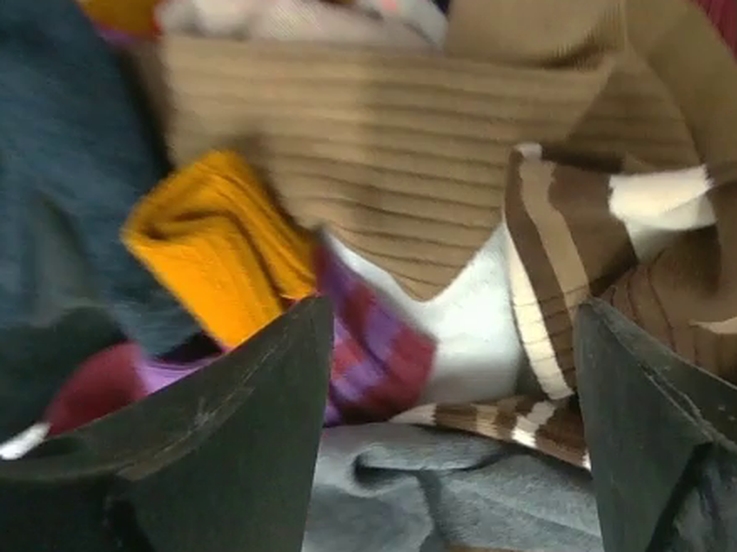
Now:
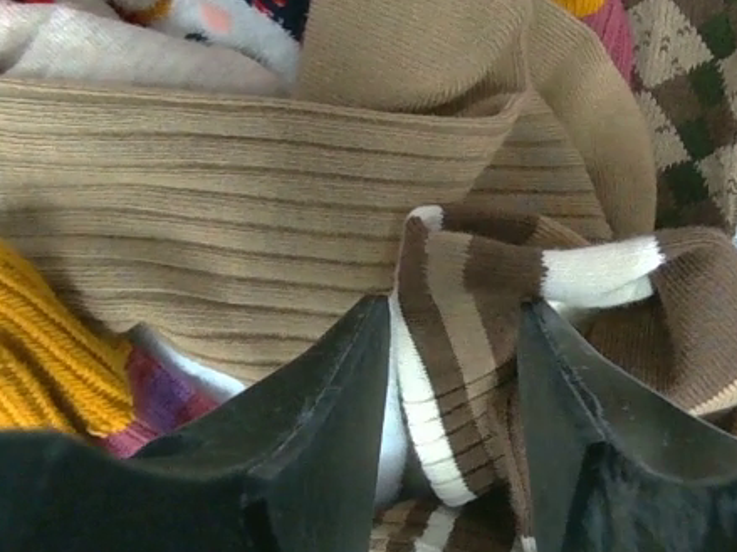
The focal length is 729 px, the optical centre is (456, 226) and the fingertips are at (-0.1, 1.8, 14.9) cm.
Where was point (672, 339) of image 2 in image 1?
[721, 253]
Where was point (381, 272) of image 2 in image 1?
[498, 193]
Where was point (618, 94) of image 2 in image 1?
[717, 58]
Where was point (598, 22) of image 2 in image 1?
out of view
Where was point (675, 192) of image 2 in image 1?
out of view
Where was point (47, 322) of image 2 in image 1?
[261, 212]
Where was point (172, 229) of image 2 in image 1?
[346, 152]
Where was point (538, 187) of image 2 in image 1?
[639, 134]
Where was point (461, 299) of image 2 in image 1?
[553, 217]
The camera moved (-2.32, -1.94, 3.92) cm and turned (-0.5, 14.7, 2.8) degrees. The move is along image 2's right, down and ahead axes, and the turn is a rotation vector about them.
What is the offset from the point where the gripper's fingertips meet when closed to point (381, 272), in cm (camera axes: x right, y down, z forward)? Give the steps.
Same point in image 1: (498, 193)
Lens distortion: small
With the camera's turn undone = (498, 193) rotated by (0.5, -14.7, -2.8) degrees = (307, 189)
Parallax in y = 189 - 272 = -83 px
Pixels from centre = 189 - 226 = -37 px
Depth = (focal length * move down - pixels from centre * move ahead) / parallax = (729 * (-1.94) - (-37) * 3.92) / (-83) = (-1414.26 - (-145.04)) / (-83) = -1269.22 / (-83) = 15.3 cm
Right of the camera = (x - centre x) * depth / focal length = (381 - 456) * 15.3 / 729 = -1.6 cm
Down from the camera = (y - centre y) * depth / focal length = (272 - 226) * 15.3 / 729 = 1.0 cm
From the fingertips = (right, down, depth) - fingertips = (-1.6, 1.0, 15.3) - (-0.1, 1.8, 14.9) = (-1.5, -0.8, 0.4) cm
If I closed now, would that point be between the fingertips? maybe
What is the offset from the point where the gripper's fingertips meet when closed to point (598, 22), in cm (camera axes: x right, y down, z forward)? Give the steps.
Same point in image 1: out of view, so can't triangulate
Depth: about 18.3 cm
Right of the camera = (x - centre x) * depth / focal length = (598 - 456) * 18.3 / 729 = 3.6 cm
Down from the camera = (y - centre y) * depth / focal length = (22 - 226) * 18.3 / 729 = -5.1 cm
From the fingertips = (right, down, depth) - fingertips = (3.6, -5.1, 18.3) - (-0.1, 1.8, 14.9) = (3.7, -6.9, 3.4) cm
If I closed now, would that point be between the fingertips? no
